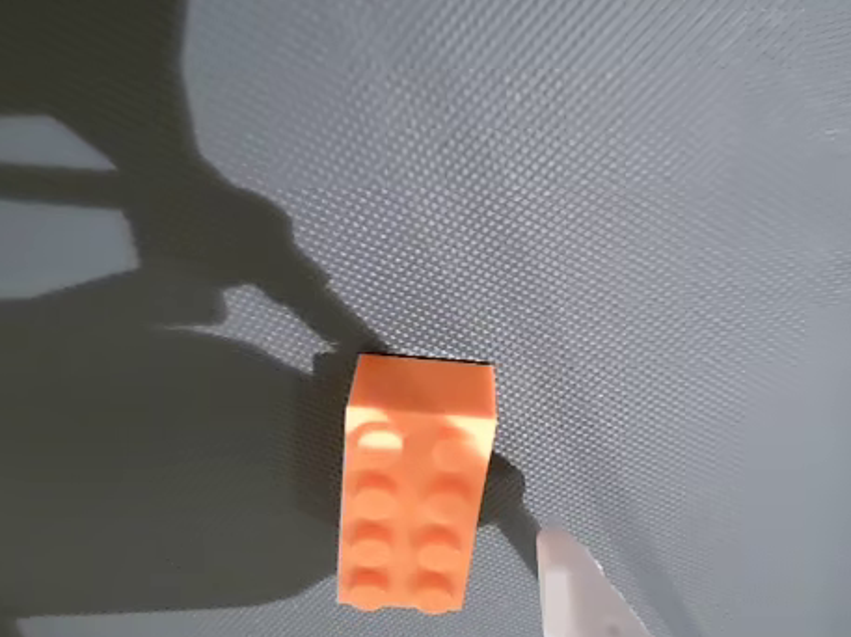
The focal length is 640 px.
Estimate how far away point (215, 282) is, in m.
0.094
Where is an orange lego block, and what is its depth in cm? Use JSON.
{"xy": [410, 485], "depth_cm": 9.2}
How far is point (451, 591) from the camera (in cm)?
10.1
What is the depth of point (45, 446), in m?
0.105
